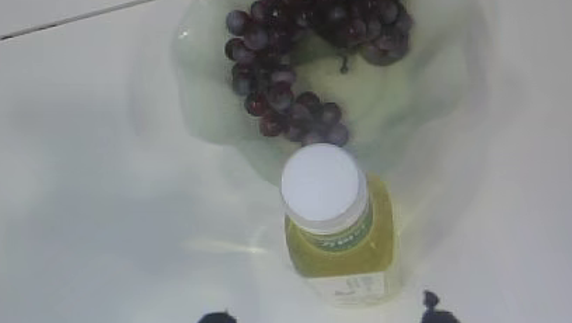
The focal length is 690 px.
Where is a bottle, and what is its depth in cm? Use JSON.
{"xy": [338, 221], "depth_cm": 31.7}
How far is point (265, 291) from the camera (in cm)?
51.3
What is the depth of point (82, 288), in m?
0.536
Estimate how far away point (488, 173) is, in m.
0.514
